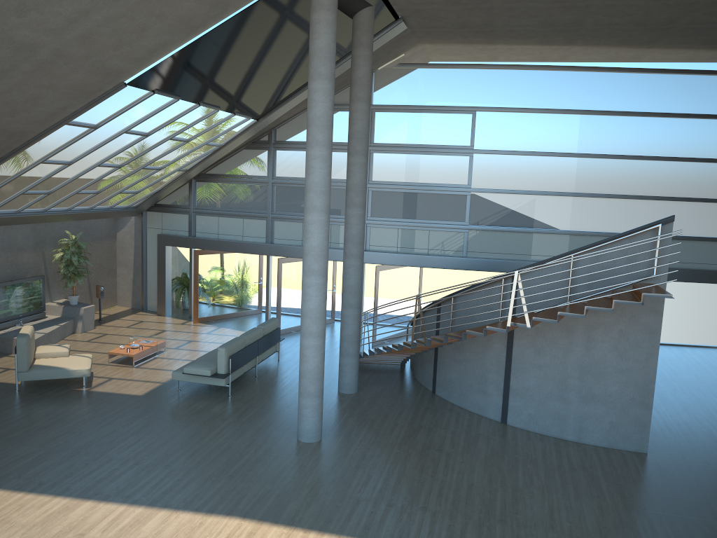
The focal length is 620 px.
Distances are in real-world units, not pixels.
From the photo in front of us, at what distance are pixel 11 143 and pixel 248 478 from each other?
20.7 feet

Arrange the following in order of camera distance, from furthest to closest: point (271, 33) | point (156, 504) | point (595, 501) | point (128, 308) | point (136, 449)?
point (128, 308)
point (271, 33)
point (136, 449)
point (595, 501)
point (156, 504)

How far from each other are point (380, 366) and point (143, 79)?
7419mm

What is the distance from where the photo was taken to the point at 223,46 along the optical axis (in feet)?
31.4

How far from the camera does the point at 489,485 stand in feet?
27.1

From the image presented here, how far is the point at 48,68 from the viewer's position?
7985 mm

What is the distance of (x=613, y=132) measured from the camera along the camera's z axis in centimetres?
1416

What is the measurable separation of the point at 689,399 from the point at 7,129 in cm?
1285

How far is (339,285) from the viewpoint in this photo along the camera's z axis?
23.8 m

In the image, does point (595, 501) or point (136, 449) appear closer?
point (595, 501)

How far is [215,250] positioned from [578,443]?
10.3 meters

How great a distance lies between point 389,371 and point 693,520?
21.5 ft

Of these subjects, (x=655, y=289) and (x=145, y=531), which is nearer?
(x=145, y=531)

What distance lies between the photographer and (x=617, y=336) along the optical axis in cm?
941

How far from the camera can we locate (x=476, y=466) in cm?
880

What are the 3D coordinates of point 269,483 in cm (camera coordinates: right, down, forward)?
(-115, 278, 807)

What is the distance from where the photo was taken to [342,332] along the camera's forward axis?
1153 cm

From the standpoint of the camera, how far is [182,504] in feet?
24.5

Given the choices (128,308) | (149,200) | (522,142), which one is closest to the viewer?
(522,142)

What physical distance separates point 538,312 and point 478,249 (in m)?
5.10

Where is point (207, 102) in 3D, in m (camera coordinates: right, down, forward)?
(-2.83, -3.12, 11.64)

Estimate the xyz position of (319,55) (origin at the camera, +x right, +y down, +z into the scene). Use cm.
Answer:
(-54, -295, 859)
